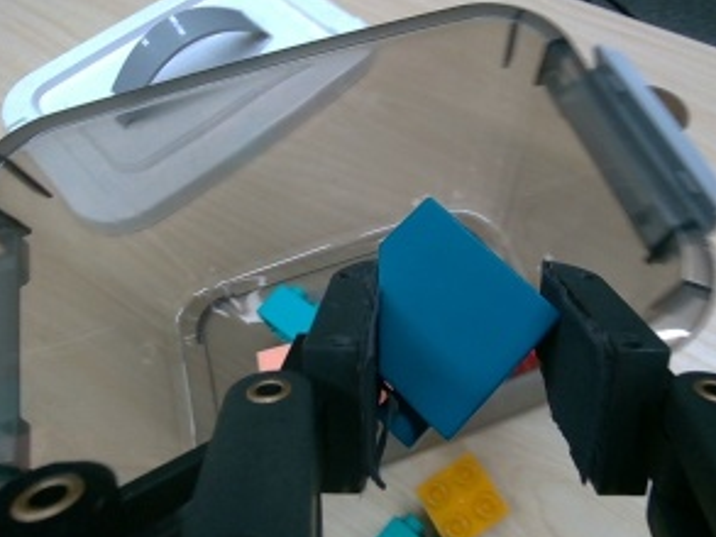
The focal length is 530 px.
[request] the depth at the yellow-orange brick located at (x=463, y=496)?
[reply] About 9.3 inches
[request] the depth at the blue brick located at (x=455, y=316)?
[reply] About 3.5 inches
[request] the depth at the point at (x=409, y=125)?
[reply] About 10.6 inches
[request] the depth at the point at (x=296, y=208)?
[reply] About 11.9 inches
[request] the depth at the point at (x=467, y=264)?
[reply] About 3.6 inches
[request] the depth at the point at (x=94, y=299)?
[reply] About 10.2 inches
